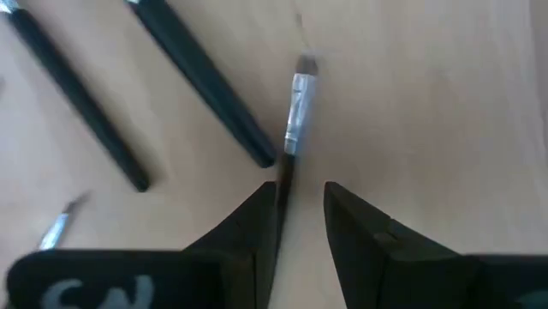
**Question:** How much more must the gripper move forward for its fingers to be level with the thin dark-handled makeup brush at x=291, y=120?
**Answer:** 0.9 centimetres

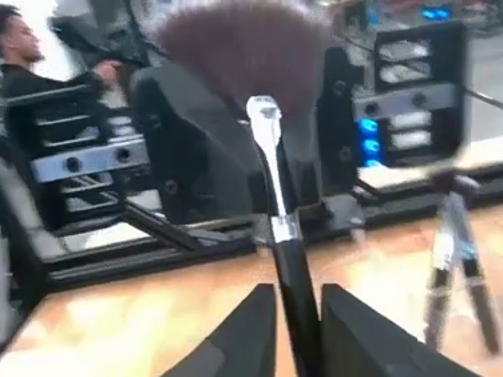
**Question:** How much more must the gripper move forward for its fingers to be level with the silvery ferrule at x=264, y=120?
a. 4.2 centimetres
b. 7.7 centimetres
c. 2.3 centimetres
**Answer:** c

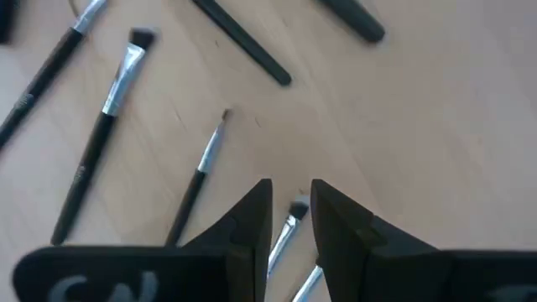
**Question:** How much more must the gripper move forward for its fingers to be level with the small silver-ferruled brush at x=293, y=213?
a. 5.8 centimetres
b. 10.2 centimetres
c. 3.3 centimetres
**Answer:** c

